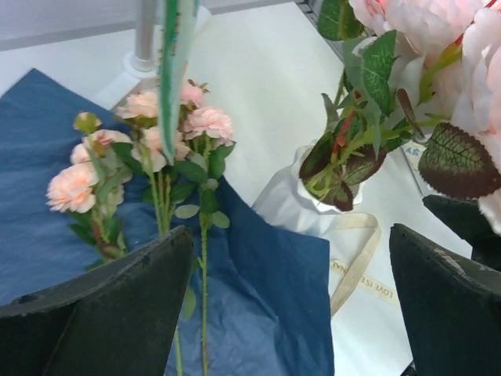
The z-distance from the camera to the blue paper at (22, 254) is 38.4 cm.
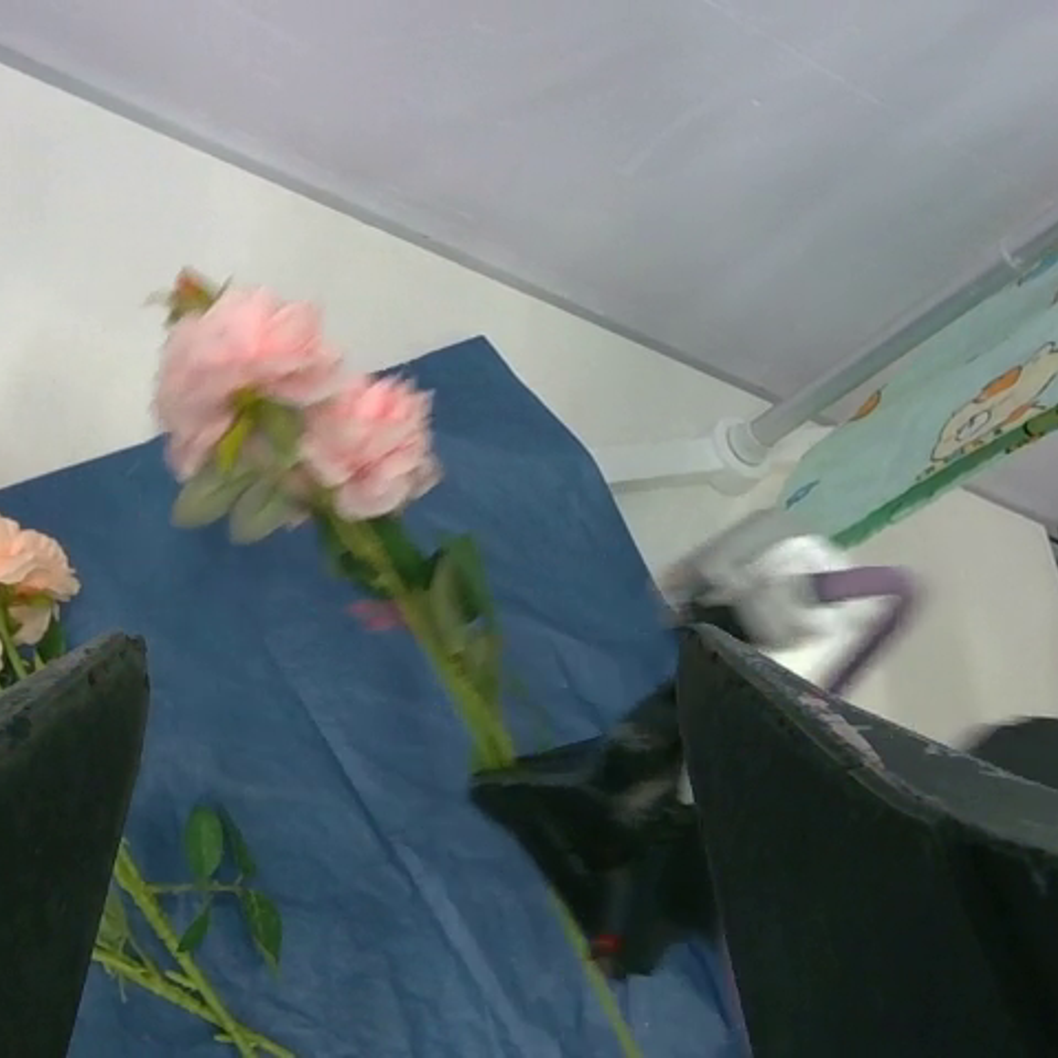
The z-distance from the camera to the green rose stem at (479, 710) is 37.7 cm.
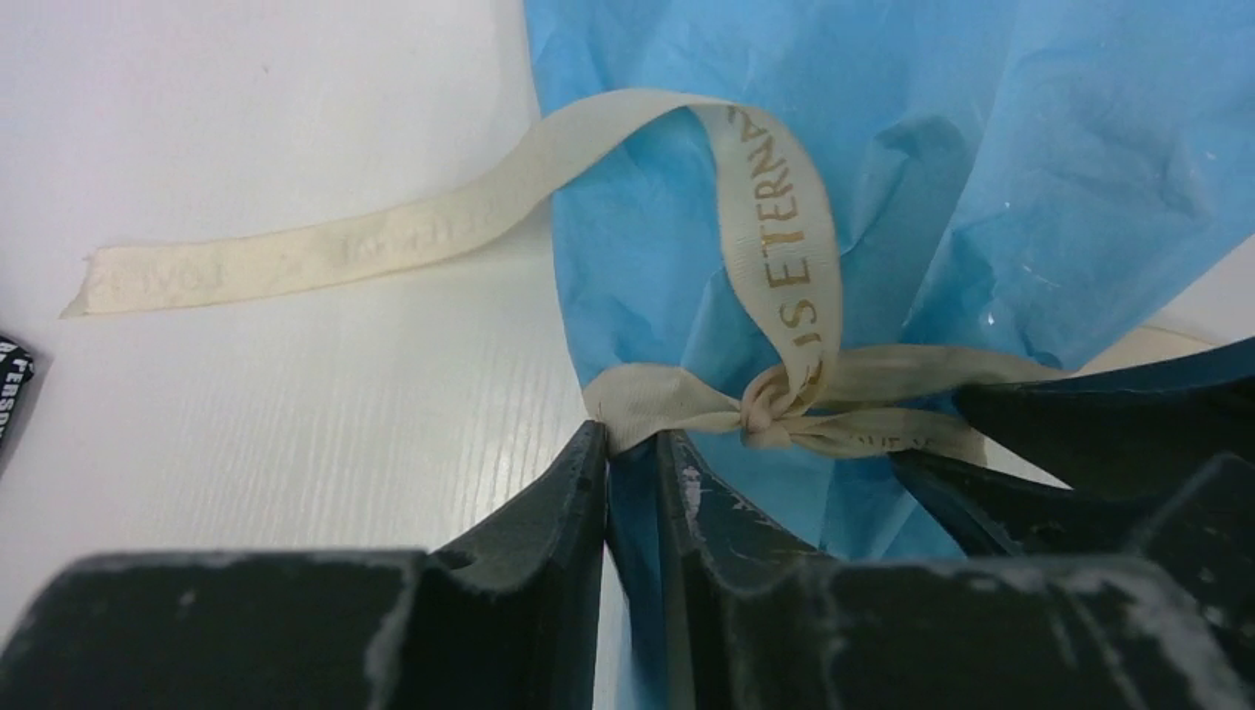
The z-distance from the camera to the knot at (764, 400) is 15.2 cm.
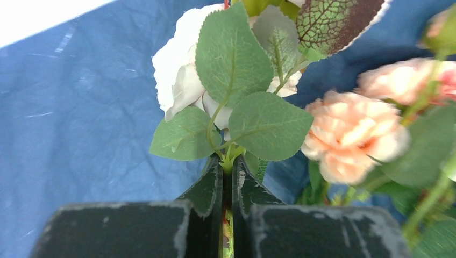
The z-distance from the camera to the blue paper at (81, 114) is 17.6 cm.
